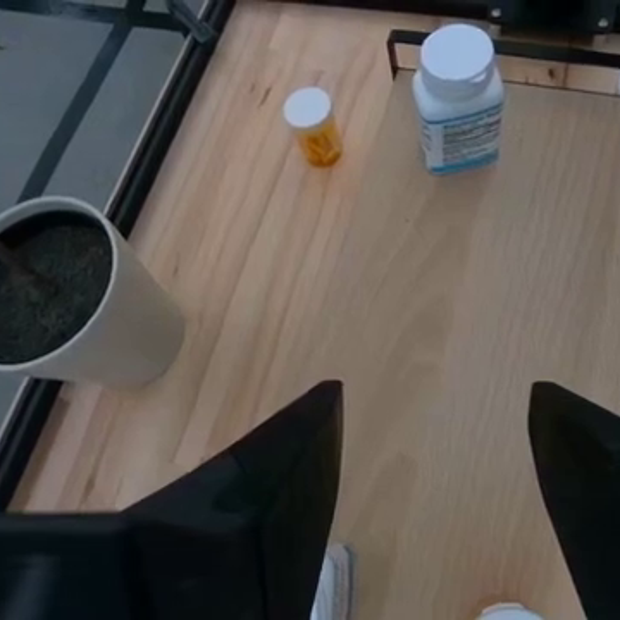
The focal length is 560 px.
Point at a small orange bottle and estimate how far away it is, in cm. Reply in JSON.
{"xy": [309, 109], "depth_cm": 50.4}
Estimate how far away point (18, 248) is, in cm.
42.1
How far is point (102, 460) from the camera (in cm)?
47.9
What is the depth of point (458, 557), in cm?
28.5
